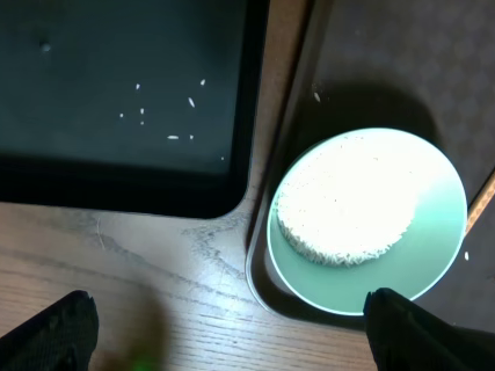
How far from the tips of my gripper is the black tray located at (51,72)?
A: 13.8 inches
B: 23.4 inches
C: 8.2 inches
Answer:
C
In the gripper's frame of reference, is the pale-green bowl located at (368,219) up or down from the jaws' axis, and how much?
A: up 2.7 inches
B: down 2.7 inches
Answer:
B
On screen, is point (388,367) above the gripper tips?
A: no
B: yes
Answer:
A
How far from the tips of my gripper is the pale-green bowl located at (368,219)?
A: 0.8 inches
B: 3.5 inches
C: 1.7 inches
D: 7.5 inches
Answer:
D
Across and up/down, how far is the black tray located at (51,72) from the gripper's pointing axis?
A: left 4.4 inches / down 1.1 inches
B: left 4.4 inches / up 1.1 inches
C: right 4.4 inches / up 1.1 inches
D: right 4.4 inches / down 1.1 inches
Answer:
B
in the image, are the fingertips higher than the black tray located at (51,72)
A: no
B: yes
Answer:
A
